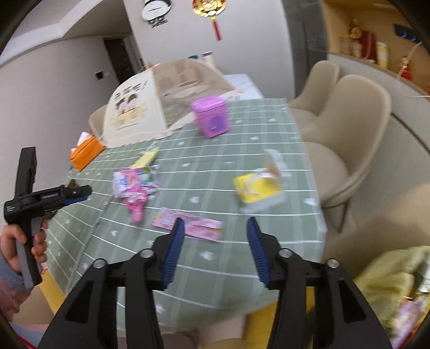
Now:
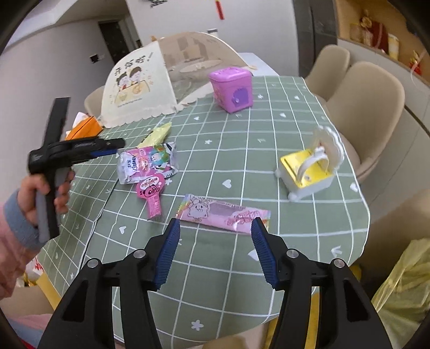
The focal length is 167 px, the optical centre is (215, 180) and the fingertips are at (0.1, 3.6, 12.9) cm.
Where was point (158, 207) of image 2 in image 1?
[141, 216]
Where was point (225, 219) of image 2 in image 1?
[187, 226]
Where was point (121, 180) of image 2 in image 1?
[115, 194]
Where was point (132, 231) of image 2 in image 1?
[121, 234]
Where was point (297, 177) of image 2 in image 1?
[247, 194]
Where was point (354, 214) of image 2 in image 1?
[305, 226]
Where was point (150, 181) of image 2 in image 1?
[137, 196]
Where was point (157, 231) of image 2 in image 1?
[139, 234]
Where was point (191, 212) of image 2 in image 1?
[163, 221]
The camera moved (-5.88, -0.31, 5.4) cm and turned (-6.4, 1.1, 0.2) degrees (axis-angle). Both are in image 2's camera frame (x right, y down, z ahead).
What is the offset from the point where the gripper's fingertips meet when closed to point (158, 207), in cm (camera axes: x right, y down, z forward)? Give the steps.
In image 1: (141, 216)
Lens distortion: too large to triangulate
Depth by eye ~ 21.7 cm
Right of the camera ~ -7.8 cm
Down from the camera ~ 3.6 cm
Offset = (right, down, depth) - fingertips = (-7.8, 3.6, 21.7) - (0.1, 3.6, 12.9) = (-7.9, 0.0, 8.8) cm
Would closing now pinch that exact spot? no
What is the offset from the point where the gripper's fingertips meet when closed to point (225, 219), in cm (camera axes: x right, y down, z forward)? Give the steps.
In image 1: (187, 226)
Lens distortion: small
With the camera's turn undone = (187, 226) rotated by (6.4, -1.1, -0.2) degrees = (185, 207)
Disparity in x = 185 - 225 = -40 px
Pixels from centre = 185 - 215 = -30 px
Depth = (focal length * move right - pixels from centre * move ahead) / disparity = (167 * (-5.88) - (-30) * 5.4) / (-40) = (-981.96 - (-162)) / (-40) = -819.96 / (-40) = 20.5 cm
Right of the camera = (x - centre x) * depth / focal length = (225 - 215) * 20.5 / 167 = 1.2 cm
Down from the camera = (y - centre y) * depth / focal length = (219 - 180) * 20.5 / 167 = 4.8 cm
Offset = (right, down, depth) - fingertips = (1.2, 4.8, 20.5) - (0.1, 3.6, 12.9) = (1.1, 1.2, 7.6) cm
Would closing now pinch that exact spot? no
